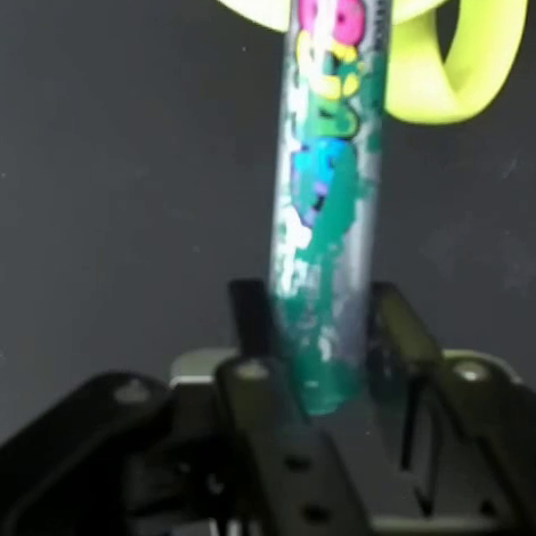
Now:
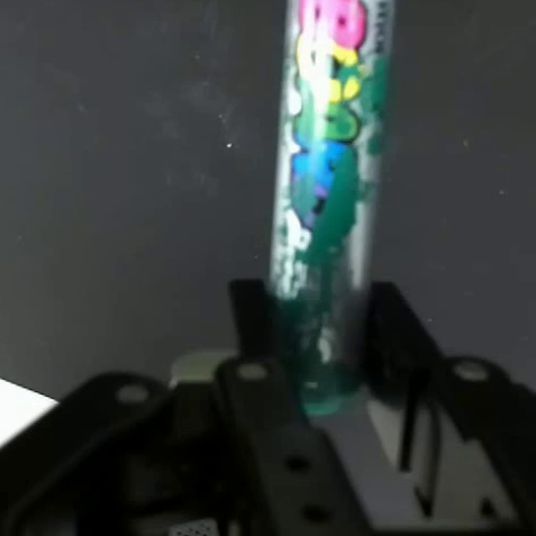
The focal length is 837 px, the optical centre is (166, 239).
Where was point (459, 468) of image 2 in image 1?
on the gripper
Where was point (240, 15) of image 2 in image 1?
hidden
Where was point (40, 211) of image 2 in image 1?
[146, 357]
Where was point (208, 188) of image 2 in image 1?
hidden
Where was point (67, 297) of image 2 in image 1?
hidden
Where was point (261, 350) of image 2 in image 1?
on the gripper
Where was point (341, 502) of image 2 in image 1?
on the gripper
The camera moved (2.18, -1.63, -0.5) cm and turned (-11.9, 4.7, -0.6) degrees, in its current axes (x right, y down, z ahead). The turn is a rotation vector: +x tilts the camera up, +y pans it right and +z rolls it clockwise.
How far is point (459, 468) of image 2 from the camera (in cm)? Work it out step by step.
Match in image 1: it moves with the camera, so can't triangulate
Estimated depth ~ 11.3 cm
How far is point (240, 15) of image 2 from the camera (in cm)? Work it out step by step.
Match in image 1: hidden, so can't triangulate
Estimated depth ~ 29.9 cm
